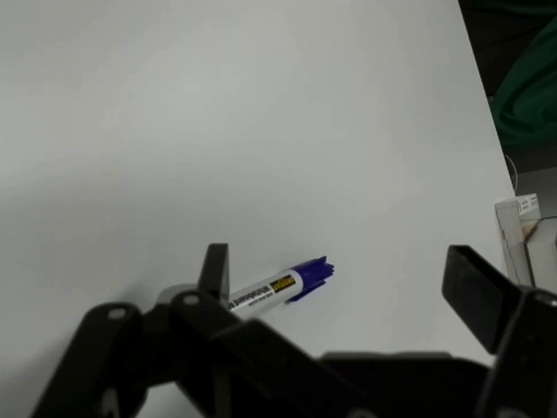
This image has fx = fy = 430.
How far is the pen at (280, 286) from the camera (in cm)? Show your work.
Actual span ≈ 1.8 cm
Endpoints: (276, 274), (287, 302)
Span in pixels = √((287 − 276)² + (302 − 274)²) = 30 px
Distance = focal length × actual span ÷ span in pixels = 430 × 1.8 ÷ 30 = 25.8 cm
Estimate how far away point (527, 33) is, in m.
2.184
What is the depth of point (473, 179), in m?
0.613
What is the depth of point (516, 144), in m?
2.043
